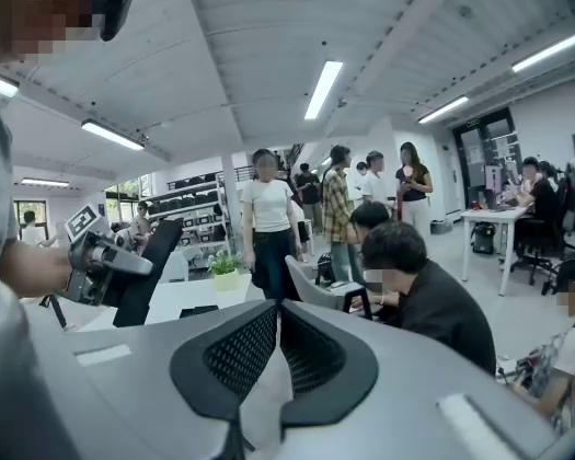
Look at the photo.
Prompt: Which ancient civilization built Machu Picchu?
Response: The Inca

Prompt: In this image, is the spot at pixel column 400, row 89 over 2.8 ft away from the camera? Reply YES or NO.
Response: YES.

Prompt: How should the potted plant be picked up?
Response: Gently by the pot, kept upright.

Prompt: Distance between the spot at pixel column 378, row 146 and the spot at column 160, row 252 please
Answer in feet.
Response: 15.1 ft.

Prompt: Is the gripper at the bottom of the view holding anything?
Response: No, there is nothing between its black jaws.

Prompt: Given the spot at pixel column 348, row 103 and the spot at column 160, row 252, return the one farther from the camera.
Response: The spot at pixel column 348, row 103.

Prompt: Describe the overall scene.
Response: This is a busy, bright indoor workspace with white walls and strip lights on the ceiling. Several people are standing or sitting around desks, and there are shelves toward the back. The black jaws of a gripper are in the foreground, and a person on the left is holding a device.

